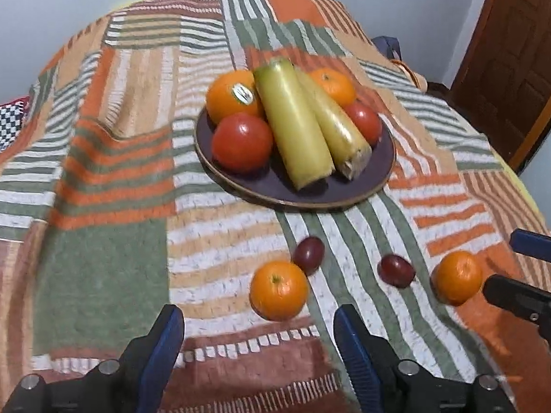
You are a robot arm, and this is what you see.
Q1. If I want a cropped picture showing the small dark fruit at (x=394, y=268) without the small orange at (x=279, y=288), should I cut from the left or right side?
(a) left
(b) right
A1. (a)

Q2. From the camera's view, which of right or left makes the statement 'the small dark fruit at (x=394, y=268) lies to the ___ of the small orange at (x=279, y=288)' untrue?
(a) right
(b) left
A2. (b)

